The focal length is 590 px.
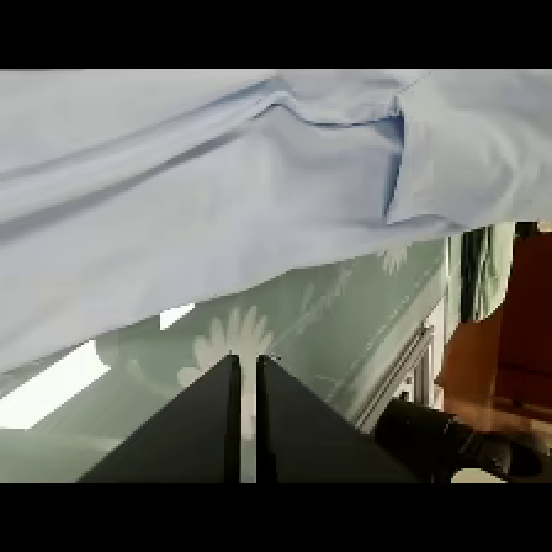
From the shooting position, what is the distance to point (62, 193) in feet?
0.88

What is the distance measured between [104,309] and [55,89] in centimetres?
10.8

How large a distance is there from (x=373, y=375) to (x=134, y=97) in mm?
445

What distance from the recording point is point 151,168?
0.31 metres

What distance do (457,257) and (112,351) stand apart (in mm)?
655

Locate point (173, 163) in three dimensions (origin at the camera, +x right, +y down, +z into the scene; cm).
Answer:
(-4.6, -6.7, 32.6)

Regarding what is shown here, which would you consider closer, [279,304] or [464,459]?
[279,304]

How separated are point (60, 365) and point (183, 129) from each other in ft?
0.47

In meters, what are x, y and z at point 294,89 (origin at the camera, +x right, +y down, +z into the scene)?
(0.026, -0.137, 0.413)

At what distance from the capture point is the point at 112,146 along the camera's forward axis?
28.7 cm

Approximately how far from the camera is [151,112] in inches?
12.04

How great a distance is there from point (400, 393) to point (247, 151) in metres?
0.43

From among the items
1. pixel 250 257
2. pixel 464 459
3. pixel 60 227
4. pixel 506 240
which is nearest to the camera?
pixel 60 227

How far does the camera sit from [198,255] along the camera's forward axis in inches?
14.19

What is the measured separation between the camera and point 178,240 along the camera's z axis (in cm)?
34.3

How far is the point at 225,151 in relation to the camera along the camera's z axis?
14.29 inches

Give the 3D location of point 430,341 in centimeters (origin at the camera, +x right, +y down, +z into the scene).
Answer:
(22.6, 7.3, 77.3)

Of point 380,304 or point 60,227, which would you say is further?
point 380,304

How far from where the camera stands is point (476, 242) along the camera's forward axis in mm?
888

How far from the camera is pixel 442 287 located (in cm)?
81.5

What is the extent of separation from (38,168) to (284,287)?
9.33 inches

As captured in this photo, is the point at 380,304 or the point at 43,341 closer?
the point at 43,341

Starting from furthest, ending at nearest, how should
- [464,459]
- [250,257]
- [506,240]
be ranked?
[506,240] > [464,459] > [250,257]
